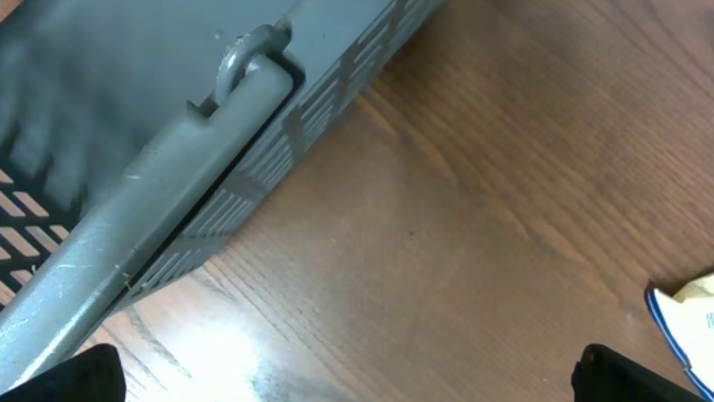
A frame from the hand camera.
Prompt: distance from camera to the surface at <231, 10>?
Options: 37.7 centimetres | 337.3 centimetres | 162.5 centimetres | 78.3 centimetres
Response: 37.7 centimetres

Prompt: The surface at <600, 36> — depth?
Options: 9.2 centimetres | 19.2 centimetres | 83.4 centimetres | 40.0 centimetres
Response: 40.0 centimetres

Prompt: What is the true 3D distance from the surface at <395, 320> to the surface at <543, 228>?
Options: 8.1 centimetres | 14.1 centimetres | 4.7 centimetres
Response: 14.1 centimetres

